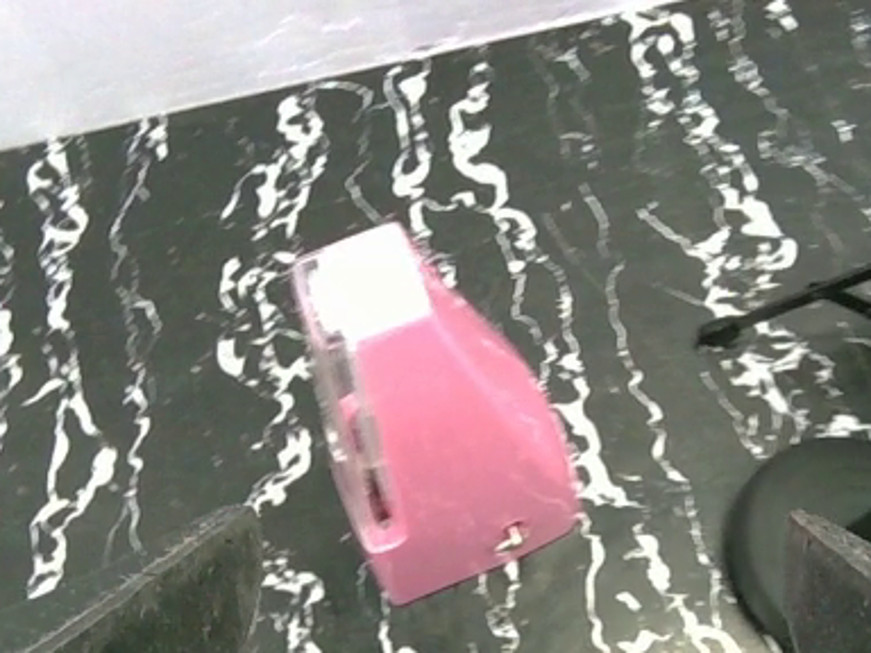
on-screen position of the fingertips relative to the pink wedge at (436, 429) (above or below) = Below.
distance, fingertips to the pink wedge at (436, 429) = 17.3 centimetres.
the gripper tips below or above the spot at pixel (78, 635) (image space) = Above.
